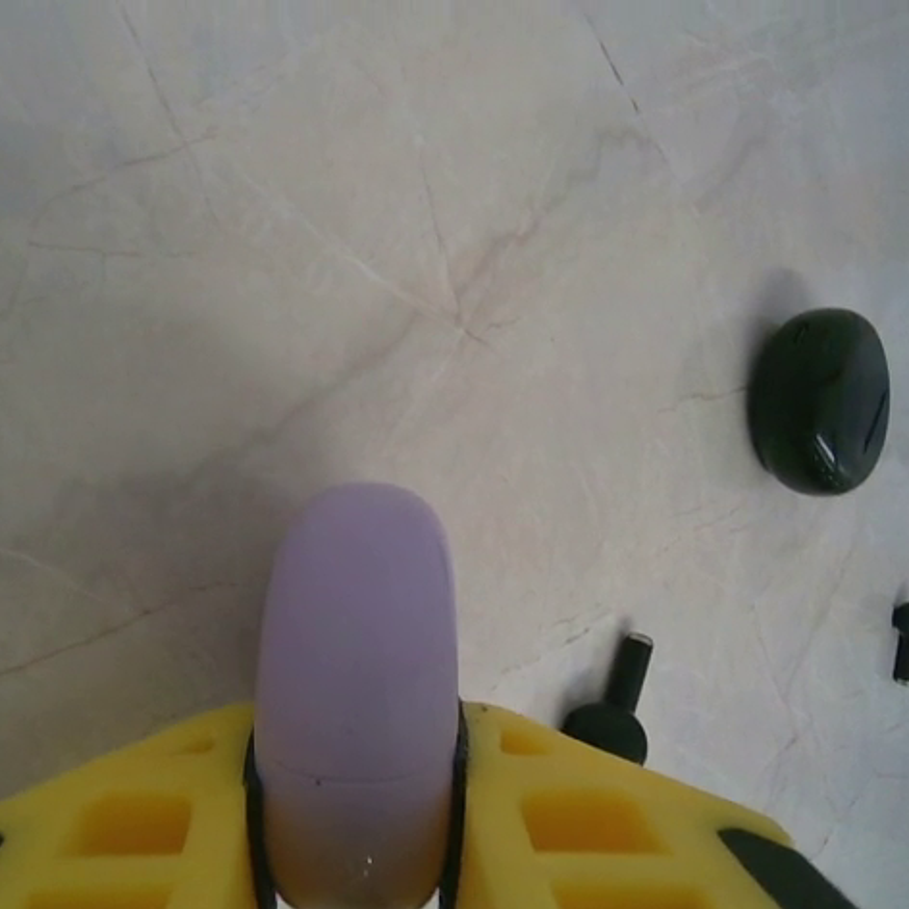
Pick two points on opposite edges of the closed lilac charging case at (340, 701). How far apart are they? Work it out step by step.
Physical size ~ 1.9 cm
Edges: (255, 701), (459, 701)
Size in the image = 459 - 255 = 204 px
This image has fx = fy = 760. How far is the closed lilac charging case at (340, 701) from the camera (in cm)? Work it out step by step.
Distance = focal length * physical size / size in the image = 760 * 1.9 / 204 = 7.1 cm
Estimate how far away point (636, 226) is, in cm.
15.9
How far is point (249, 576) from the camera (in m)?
0.11
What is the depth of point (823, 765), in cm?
24.6
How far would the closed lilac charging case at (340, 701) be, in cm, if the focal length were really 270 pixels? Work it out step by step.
Distance = focal length * physical size / size in the image = 270 * 1.9 / 204 = 2.5 cm
